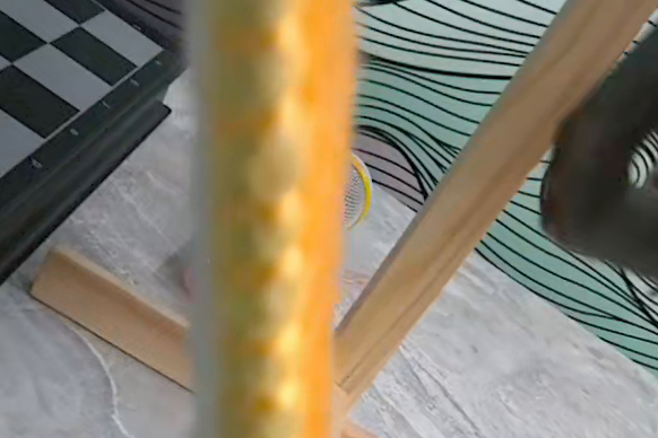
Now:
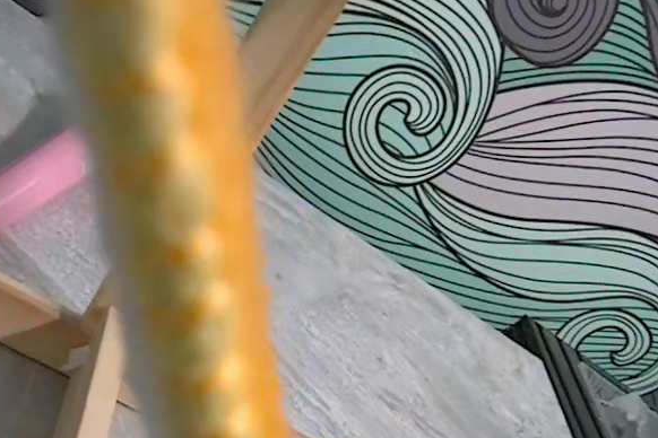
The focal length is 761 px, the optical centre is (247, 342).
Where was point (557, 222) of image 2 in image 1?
out of view
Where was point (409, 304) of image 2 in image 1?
[611, 381]
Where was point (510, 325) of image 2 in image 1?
out of view
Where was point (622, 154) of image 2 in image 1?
out of view
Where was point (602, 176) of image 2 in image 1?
out of view
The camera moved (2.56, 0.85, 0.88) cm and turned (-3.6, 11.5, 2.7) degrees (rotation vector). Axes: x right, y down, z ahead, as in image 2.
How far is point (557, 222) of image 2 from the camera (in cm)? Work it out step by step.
In image 1: out of view, so can't triangulate
Depth ~ 72.9 cm
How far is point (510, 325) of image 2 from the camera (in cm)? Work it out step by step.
In image 1: out of view, so can't triangulate
Depth ~ 79.2 cm
